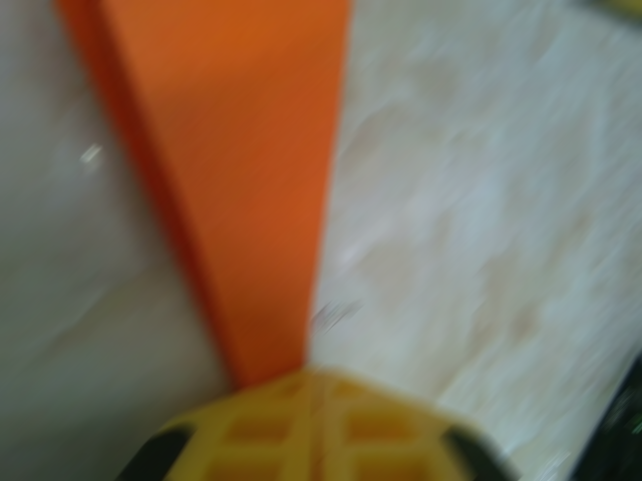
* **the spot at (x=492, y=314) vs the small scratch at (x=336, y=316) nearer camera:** small scratch at (x=336, y=316)
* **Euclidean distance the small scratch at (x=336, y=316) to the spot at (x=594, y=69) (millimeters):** 176
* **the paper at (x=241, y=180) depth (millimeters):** 69
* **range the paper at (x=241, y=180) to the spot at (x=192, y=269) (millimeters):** 18
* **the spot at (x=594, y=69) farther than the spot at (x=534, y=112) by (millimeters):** 31
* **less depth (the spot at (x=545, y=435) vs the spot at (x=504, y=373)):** spot at (x=504, y=373)
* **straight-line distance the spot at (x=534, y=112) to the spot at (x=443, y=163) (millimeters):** 60
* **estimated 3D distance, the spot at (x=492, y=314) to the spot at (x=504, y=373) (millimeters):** 35
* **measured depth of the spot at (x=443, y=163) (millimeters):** 115
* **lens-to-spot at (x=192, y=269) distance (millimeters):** 71
